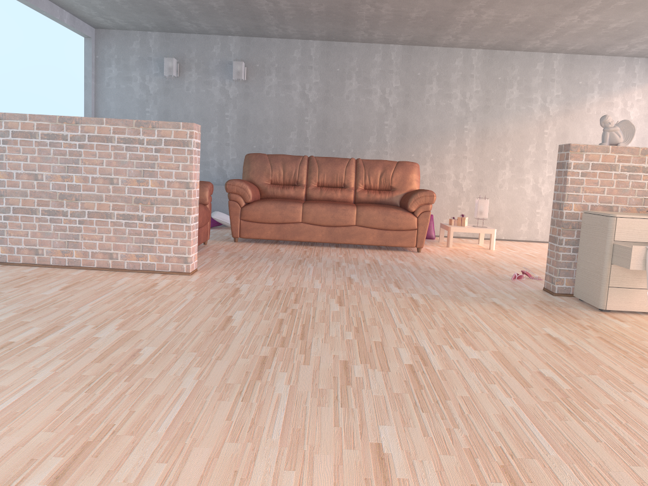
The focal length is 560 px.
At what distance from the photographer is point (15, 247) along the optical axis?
3947 mm

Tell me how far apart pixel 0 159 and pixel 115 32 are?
4.07m

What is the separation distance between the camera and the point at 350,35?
22.7ft

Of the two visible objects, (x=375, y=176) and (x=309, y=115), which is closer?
(x=375, y=176)

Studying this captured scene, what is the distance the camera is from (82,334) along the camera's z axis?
2.48m

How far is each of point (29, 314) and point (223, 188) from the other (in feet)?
15.5

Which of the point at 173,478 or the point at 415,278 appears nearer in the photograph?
the point at 173,478

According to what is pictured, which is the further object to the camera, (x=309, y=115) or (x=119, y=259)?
(x=309, y=115)

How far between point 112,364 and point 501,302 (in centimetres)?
245

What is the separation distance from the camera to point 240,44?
7.30 m

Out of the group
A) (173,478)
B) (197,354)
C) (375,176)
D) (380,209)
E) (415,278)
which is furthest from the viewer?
(375,176)

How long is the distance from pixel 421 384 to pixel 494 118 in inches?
236

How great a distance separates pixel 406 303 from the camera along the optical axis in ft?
11.3

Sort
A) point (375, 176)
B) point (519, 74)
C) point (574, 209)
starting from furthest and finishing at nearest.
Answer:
point (519, 74)
point (375, 176)
point (574, 209)

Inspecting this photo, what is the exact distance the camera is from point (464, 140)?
292 inches

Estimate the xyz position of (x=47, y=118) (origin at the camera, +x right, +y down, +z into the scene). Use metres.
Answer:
(-1.89, -0.85, 3.84)

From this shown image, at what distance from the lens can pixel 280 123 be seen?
24.3 feet

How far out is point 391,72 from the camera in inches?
288

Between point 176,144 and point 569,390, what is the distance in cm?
287

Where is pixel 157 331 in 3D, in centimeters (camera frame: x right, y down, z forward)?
(-76, 41, 258)

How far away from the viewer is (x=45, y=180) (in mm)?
3890

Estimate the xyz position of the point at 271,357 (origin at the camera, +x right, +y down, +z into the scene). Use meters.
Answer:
(-0.21, 0.47, 2.30)

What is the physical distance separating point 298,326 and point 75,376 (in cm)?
111
